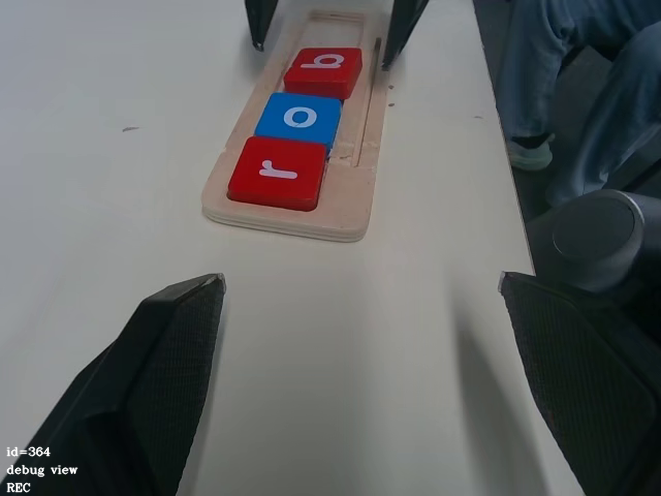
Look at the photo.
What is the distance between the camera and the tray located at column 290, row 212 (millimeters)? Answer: ~147 millimeters
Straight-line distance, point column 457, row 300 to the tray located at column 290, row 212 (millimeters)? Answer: ~66 millimeters
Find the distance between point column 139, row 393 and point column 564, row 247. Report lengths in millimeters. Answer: ~347 millimeters
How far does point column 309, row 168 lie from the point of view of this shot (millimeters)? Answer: ~148 millimeters
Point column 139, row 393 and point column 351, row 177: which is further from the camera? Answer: point column 351, row 177
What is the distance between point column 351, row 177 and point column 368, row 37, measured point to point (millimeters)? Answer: ~115 millimeters
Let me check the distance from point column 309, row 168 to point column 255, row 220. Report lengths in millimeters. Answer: ~27 millimeters
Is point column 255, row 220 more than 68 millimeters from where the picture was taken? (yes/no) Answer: yes
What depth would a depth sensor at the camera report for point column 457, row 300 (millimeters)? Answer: ~139 millimeters
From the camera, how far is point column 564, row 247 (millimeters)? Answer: ~329 millimeters
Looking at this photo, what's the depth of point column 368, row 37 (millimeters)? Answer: ~229 millimeters
